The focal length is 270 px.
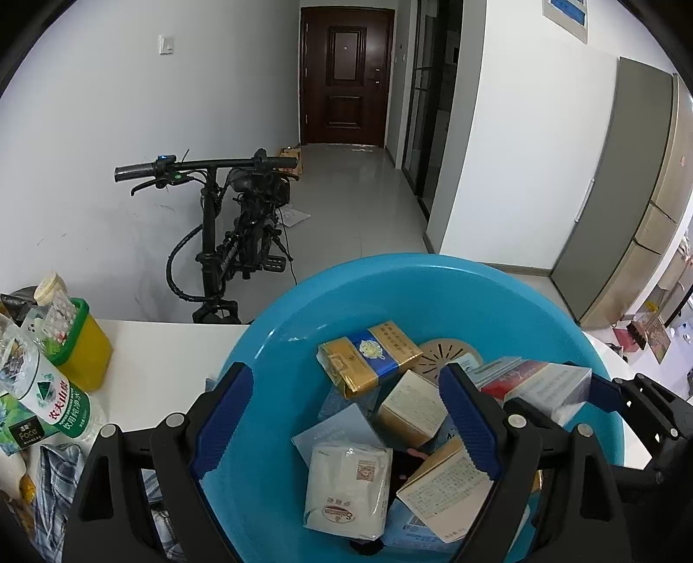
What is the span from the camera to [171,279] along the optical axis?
62.7cm

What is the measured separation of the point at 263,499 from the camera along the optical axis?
12.5cm

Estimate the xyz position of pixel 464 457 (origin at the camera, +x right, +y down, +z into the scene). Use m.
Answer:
(0.065, 0.090, 0.115)

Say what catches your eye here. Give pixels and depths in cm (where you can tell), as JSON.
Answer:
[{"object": "water bottle", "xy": [47, 389]}, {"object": "tan box", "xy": [412, 409], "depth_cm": 19.1}, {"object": "yellow tub", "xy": [86, 342]}, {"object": "white tissue packet", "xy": [346, 489], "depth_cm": 14.8}, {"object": "white desk", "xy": [169, 347], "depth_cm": 27.7}]

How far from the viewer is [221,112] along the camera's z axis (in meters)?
1.098

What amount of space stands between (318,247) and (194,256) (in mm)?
779

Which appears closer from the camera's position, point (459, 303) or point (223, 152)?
point (459, 303)

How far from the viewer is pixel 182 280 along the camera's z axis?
3.259 feet

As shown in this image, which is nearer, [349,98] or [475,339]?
[475,339]

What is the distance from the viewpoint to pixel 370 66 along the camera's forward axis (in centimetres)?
254.6

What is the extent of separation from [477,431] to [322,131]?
156.60 inches

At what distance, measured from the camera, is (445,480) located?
116 millimetres

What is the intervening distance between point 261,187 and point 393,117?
2676mm

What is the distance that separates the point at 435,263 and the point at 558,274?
6.029 ft

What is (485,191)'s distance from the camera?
46.43 inches

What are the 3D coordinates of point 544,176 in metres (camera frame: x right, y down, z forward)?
(1.086, -0.634, 1.047)

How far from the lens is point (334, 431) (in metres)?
0.190

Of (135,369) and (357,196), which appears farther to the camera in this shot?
(357,196)
